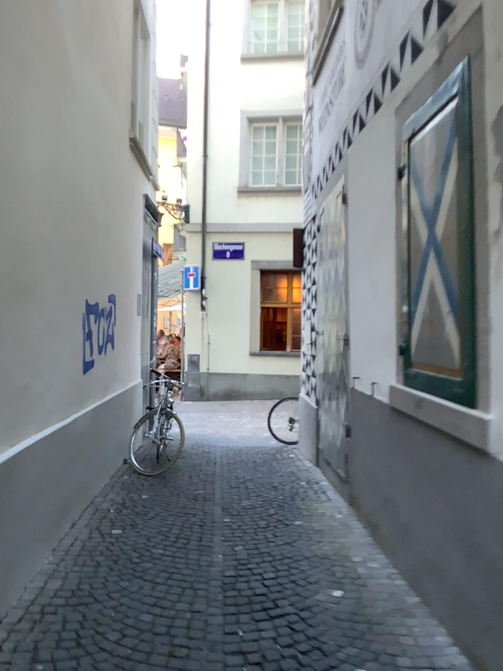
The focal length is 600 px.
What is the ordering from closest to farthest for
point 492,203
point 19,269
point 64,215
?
point 492,203 < point 19,269 < point 64,215

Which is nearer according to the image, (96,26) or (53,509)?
(53,509)

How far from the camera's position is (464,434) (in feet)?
8.71

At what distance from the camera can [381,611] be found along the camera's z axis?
9.88ft

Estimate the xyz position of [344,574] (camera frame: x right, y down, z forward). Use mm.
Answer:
(535, 1376, 3499)

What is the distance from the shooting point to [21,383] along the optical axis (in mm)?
3159

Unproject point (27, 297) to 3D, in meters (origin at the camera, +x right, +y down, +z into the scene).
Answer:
(-1.20, -0.20, 3.23)

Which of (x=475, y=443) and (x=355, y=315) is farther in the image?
(x=355, y=315)

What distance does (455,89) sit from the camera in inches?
105

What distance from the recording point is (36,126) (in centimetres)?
331

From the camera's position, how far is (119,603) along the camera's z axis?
3.06m

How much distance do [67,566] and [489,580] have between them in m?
2.29

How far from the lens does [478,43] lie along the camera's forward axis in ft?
7.76

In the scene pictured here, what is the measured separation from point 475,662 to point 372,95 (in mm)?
3327

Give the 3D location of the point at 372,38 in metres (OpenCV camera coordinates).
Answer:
(0.82, -2.00, 4.04)

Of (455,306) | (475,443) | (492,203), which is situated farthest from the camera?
(455,306)

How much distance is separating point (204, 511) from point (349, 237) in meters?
2.43

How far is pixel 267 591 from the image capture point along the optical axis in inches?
129

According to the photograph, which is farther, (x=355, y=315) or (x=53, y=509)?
(x=355, y=315)

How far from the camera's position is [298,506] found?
4887 mm

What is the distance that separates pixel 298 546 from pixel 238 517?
2.31 feet

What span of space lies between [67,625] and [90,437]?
6.95 ft

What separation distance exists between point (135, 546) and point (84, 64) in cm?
345
